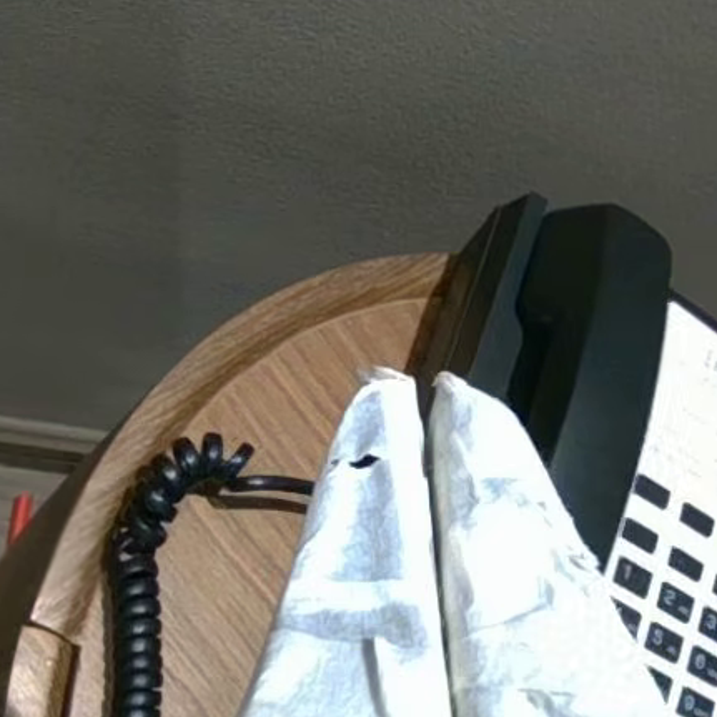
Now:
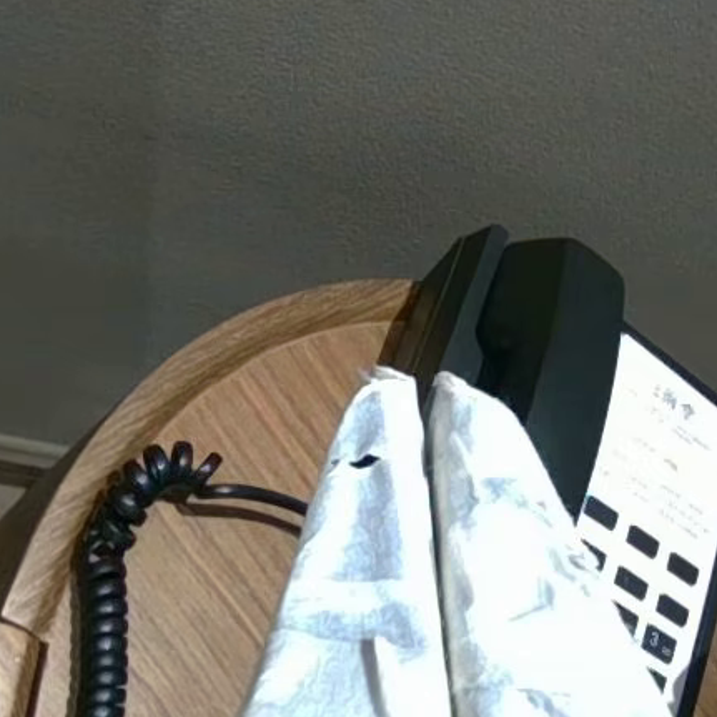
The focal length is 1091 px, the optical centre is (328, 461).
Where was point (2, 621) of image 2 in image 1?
[32, 625]
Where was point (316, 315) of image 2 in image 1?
[348, 294]
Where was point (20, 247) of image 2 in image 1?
[49, 233]
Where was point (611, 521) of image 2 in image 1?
[662, 500]
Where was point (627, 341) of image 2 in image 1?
[675, 310]
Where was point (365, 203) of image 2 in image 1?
[398, 175]
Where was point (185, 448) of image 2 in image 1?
[215, 439]
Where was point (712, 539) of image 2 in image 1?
out of view
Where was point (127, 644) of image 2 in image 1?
[161, 644]
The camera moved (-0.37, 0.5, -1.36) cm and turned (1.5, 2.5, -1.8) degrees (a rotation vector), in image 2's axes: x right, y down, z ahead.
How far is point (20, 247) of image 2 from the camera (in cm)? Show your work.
Match in image 1: (49, 233)
Lens distortion: small
Corrected for the turn = (49, 233) rotated by (-1.5, -2.5, 1.8) degrees = (6, 251)
Disparity in x = 6 - 20 = -14 px
Pixels from centre = 6 - 328 = -322 px
Depth = (focal length * move right - pixels from centre * move ahead) / disparity = (1091 * (-0.37) - (-322) * (-1.36)) / (-14) = (-403.67 - 437.92) / (-14) = -841.59 / (-14) = 60.1 cm
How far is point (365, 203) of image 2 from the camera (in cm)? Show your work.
Match in image 1: (398, 175)
Lens distortion: small
Corrected for the turn = (398, 175) rotated by (-1.5, -2.5, 1.8) degrees = (358, 207)
Disparity in x = 358 - 365 = -7 px, too small to triangulate
Depth ~ 56.4 cm
